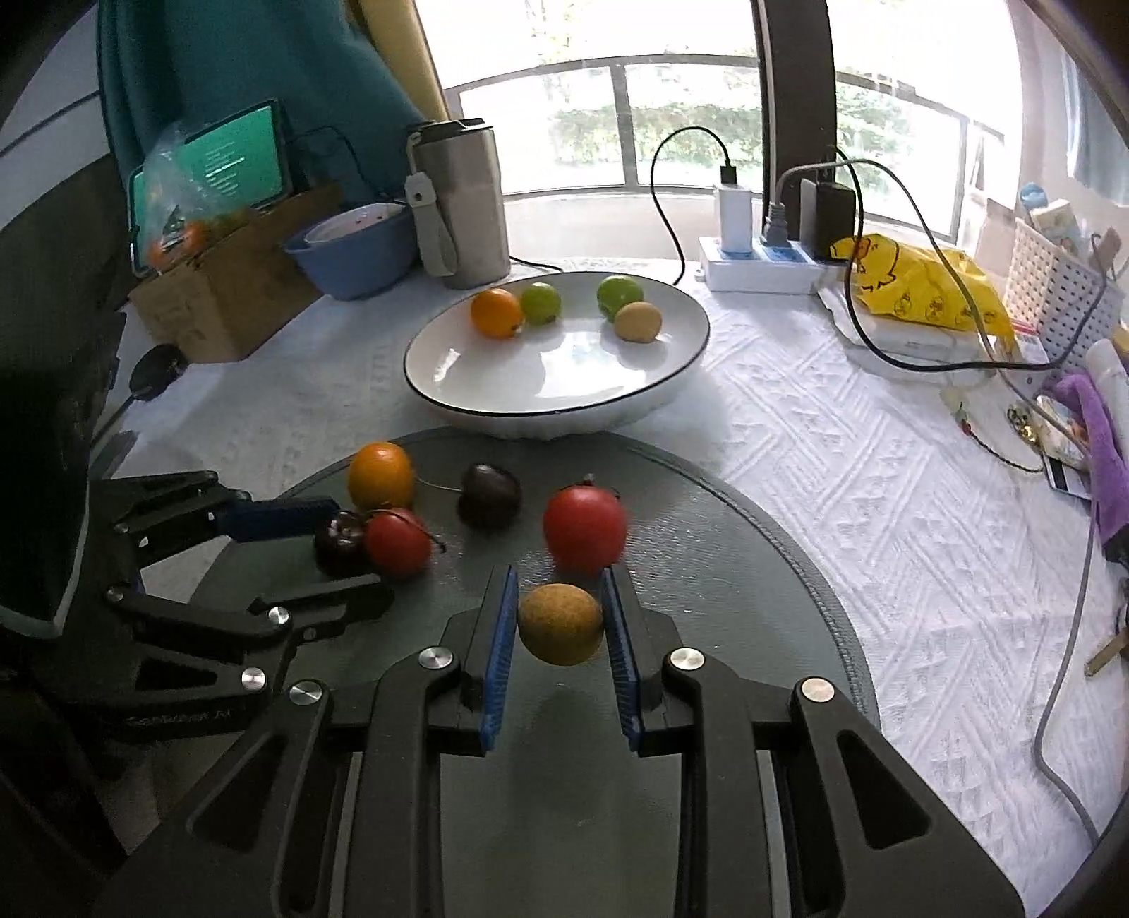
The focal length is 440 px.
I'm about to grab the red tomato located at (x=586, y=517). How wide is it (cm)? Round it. 3
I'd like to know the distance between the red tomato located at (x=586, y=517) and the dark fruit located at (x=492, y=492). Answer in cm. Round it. 4
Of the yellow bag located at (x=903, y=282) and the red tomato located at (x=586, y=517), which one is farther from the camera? yellow bag
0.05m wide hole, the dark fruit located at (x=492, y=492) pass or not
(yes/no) yes
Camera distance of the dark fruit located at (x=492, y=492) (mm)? 167
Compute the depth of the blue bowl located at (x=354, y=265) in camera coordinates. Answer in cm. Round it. 37
